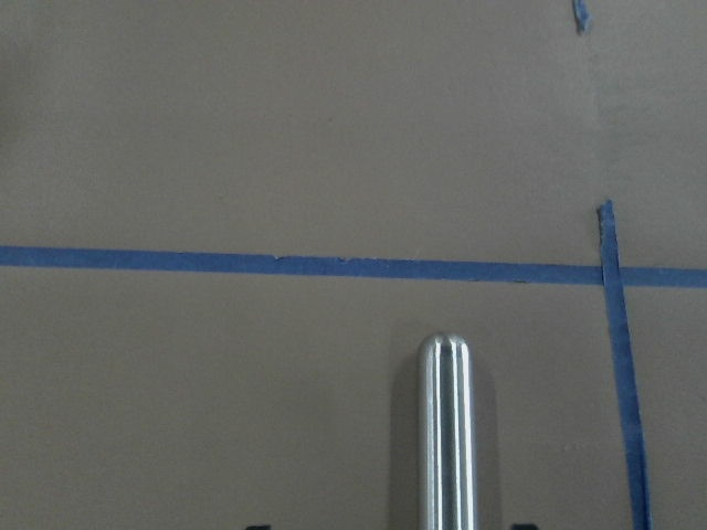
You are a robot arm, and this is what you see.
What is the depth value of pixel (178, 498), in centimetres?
Seen from the camera, pixel (178, 498) lies at a depth of 22.0 cm.
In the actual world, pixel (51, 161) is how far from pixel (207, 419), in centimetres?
The distance separating pixel (51, 161) and pixel (207, 419) is roughly 15.1 cm.
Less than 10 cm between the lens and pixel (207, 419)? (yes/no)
no
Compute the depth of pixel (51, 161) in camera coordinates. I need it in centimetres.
The camera is separated from pixel (51, 161) by 25.7 cm.
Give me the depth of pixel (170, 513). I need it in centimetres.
From the lens, pixel (170, 513) is about 21.8 cm away.
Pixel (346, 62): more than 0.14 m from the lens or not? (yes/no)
yes
